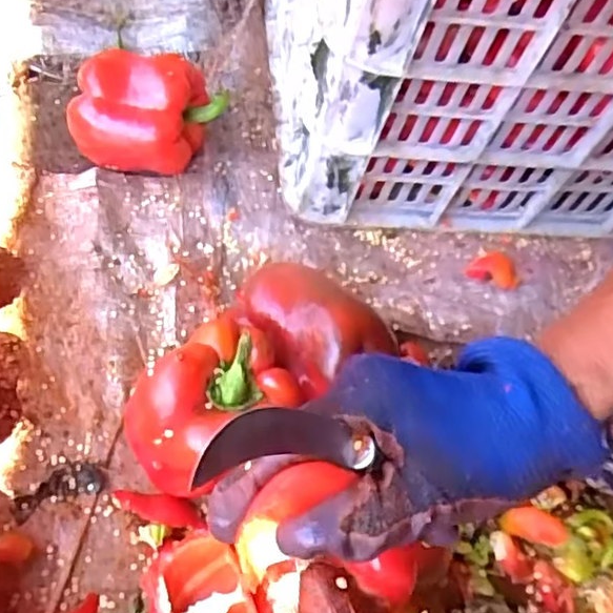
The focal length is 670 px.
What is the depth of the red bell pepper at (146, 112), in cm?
58.2
